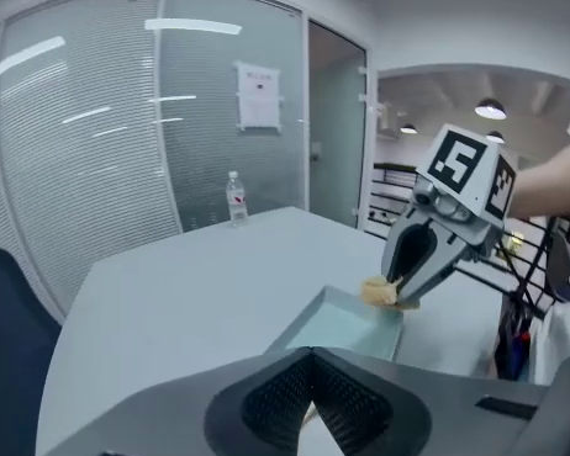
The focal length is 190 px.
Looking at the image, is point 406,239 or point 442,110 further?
point 442,110

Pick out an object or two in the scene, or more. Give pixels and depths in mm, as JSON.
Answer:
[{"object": "pan", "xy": [344, 323], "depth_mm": 284}]

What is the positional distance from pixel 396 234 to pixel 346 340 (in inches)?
7.29

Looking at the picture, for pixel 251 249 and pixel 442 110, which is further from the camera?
pixel 442 110

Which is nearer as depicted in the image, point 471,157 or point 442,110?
point 471,157

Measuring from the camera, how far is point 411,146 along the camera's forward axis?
2518mm

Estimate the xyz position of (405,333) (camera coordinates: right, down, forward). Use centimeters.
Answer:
(20.6, 17.9, 24.6)

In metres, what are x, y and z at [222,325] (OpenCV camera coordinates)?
(-0.119, 0.176, 0.307)

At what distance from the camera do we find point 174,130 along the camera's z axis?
3.287 ft

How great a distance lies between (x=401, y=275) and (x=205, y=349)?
0.325 metres

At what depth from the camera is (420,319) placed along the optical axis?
264 millimetres

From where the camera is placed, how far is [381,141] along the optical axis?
8.898ft

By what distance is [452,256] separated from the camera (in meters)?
0.138

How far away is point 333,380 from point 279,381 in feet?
0.086

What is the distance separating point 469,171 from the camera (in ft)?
0.395

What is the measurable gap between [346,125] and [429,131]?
1.623 meters

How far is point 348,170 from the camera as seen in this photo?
7.056 feet

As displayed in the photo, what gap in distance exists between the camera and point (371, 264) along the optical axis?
0.452 meters
